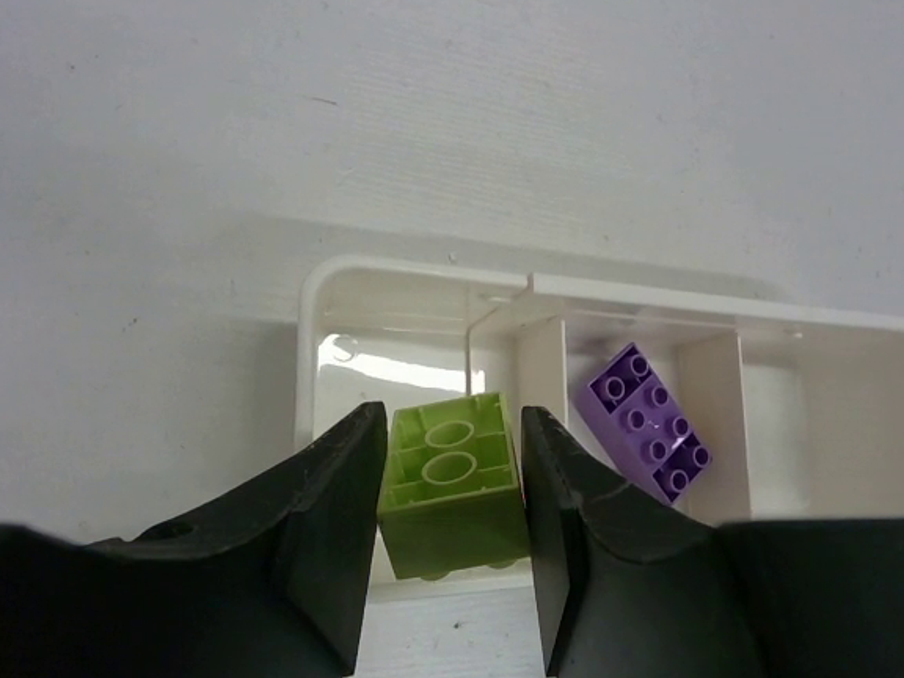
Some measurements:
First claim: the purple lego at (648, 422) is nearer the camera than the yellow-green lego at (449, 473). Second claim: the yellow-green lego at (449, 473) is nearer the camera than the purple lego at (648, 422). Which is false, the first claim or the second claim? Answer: the first claim
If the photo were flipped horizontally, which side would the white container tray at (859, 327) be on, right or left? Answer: left
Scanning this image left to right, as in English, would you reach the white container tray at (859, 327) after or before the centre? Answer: after
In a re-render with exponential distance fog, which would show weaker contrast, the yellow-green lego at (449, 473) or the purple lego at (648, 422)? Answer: the purple lego
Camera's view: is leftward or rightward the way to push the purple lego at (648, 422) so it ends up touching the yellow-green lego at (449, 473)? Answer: leftward
